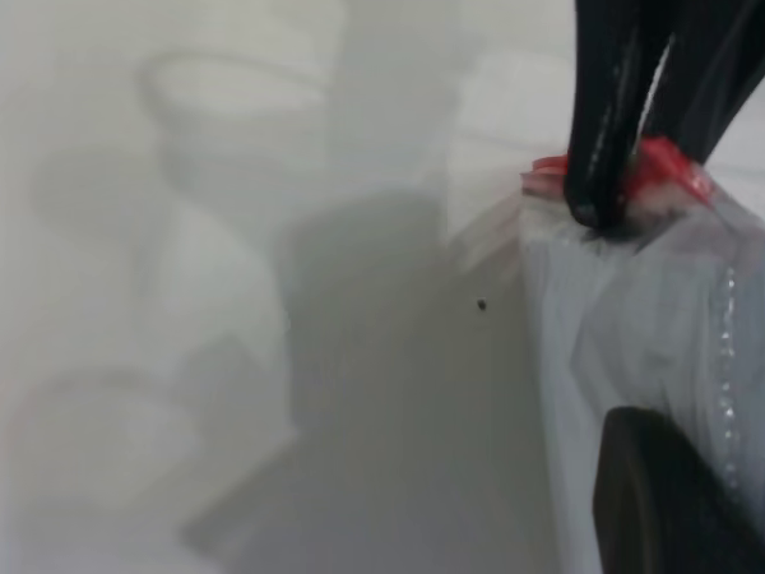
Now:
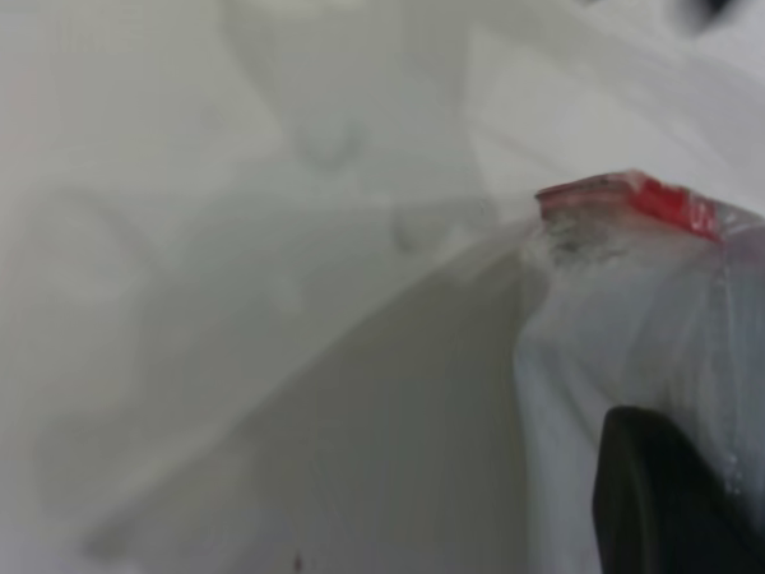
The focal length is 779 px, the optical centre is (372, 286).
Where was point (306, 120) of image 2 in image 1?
[193, 101]
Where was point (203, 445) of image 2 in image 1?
[138, 484]
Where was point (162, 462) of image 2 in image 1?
[97, 513]
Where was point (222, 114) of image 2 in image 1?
[98, 118]
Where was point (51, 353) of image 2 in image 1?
out of view
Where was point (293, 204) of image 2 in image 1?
[195, 199]
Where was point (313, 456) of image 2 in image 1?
[260, 464]
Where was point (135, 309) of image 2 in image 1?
[40, 357]
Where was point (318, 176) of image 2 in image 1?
[217, 161]
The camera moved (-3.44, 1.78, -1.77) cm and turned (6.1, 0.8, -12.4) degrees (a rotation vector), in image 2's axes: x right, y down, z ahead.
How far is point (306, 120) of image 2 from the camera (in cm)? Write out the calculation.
Same point in image 1: (193, 101)
Lens distortion: small
Without the rotation = (193, 101) rotated by (-6.1, -0.8, 12.4) degrees = (220, 151)
Shift in x = 220 - 306 = -86 px
Pixels from centre = 220 - 372 = -152 px
Depth = (focal length × move right - pixels from centre × move ahead) / shift = (779 × (-3.44) - (-152) × (-1.77)) / (-86) = (-2679.76 - 269.04) / (-86) = -2948.8 / (-86) = 34.3 cm
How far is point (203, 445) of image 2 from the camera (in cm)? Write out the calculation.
Same point in image 1: (138, 484)
Lens distortion: small
Without the rotation = (138, 484) rotated by (-6.1, -0.8, 12.4) degrees = (71, 517)
Shift in x = 71 - 203 = -132 px
Pixels from centre = 71 - 372 = -301 px
Depth = (focal length × move right - pixels from centre × move ahead) / shift = (779 × (-3.44) - (-301) × (-1.77)) / (-132) = (-2679.76 - 532.77) / (-132) = -3212.53 / (-132) = 24.3 cm
